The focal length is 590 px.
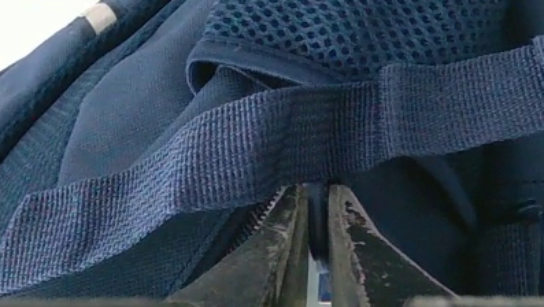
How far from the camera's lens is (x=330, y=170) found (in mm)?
143

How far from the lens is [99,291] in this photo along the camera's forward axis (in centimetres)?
15.1

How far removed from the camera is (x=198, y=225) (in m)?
0.152

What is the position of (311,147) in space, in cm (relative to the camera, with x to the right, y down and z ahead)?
(1.0, -0.2, 14.2)

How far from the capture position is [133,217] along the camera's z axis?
14.5cm

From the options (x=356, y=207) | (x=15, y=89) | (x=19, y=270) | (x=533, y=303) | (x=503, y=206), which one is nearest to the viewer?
(x=533, y=303)

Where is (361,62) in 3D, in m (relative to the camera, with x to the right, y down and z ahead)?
(0.023, -0.023, 0.147)

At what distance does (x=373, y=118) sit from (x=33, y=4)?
90.5 centimetres

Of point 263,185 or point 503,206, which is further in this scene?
point 503,206

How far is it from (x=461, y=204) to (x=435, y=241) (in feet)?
0.043

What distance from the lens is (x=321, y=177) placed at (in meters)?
0.143

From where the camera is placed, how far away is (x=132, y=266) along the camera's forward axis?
0.496 ft

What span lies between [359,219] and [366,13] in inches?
2.34

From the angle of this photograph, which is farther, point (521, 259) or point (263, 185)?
point (521, 259)

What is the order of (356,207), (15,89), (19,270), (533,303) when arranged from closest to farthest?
(533,303) < (356,207) < (19,270) < (15,89)

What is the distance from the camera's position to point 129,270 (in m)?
0.151

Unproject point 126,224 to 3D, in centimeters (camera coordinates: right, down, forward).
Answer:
(-3.4, 1.7, 14.6)

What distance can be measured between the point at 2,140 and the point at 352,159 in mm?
139

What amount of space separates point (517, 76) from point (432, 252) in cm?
5.6

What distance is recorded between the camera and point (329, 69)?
146 millimetres

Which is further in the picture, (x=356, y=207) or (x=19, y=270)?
(x=19, y=270)

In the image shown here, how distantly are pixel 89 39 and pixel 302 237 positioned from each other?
0.151m

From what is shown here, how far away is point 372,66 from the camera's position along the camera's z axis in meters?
0.147
